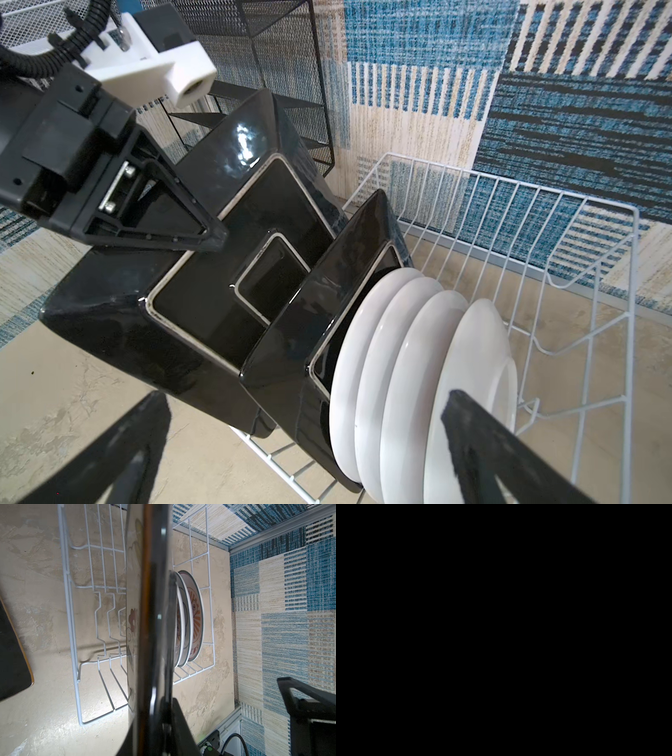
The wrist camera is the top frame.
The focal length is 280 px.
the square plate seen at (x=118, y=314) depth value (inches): 6.9
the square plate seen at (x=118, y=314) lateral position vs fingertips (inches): 4.7 to the left
